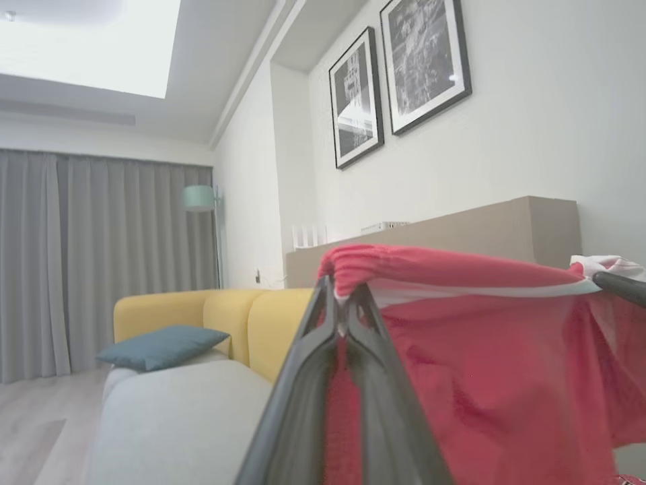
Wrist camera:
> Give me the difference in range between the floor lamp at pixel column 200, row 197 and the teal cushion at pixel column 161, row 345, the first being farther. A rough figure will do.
About 1.7 m.
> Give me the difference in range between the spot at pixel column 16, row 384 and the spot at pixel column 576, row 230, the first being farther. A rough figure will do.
About 1.8 m.
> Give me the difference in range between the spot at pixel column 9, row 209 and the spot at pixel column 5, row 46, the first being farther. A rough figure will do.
About 0.7 m.
